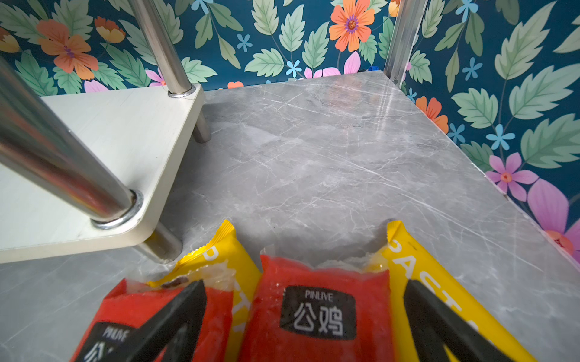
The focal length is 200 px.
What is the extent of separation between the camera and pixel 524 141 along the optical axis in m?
0.249

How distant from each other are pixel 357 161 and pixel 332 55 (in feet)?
0.898

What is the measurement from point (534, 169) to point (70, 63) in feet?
2.343

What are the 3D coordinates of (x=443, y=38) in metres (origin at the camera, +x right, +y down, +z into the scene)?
(0.234, -0.214, 0.337)

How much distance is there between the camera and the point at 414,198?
21.5 cm

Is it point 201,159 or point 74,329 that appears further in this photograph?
point 201,159

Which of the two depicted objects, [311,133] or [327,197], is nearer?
[327,197]

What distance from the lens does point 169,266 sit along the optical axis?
178 mm

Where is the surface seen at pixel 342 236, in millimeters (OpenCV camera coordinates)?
(37, 55, 191)

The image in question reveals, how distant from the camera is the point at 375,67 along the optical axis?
0.448 metres

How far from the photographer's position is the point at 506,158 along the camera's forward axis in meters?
0.272

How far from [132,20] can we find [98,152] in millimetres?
282

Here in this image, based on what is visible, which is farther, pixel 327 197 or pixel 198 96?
pixel 198 96

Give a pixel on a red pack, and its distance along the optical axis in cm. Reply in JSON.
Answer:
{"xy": [317, 312], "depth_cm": 11.0}

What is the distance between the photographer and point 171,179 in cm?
16.8

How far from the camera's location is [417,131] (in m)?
0.287

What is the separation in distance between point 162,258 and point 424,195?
0.855 ft

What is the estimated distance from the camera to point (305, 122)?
0.308 meters
